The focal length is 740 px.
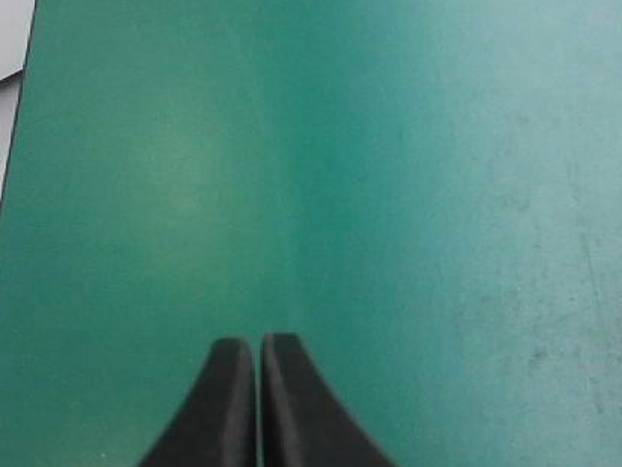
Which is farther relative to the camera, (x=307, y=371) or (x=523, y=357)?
(x=523, y=357)

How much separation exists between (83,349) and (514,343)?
0.23m

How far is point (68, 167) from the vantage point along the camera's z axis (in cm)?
47.0

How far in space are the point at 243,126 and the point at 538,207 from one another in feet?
0.58

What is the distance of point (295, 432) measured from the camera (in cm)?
8.8

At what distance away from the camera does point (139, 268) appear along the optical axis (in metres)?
0.44

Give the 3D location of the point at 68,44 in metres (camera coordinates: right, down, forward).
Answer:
(-0.169, -0.132, 0.506)

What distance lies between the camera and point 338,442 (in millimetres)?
86

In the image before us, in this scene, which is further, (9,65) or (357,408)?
(9,65)

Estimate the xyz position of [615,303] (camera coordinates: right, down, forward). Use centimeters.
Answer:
(14.8, 3.4, 38.6)

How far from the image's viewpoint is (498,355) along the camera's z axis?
388mm

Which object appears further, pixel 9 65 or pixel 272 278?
pixel 9 65

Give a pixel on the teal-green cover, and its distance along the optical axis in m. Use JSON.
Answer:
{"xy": [373, 141], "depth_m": 0.439}

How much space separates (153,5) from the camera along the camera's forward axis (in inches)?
19.86

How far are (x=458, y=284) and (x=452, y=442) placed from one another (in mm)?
79

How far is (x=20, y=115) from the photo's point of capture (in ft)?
1.61

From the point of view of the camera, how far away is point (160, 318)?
0.42m

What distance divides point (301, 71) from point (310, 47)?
18 mm
